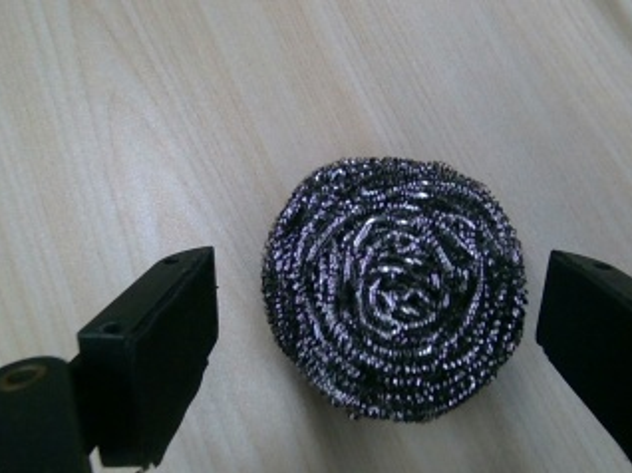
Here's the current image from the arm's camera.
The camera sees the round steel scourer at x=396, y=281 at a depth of 9 cm.
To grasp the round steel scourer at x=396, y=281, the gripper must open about 6 cm.
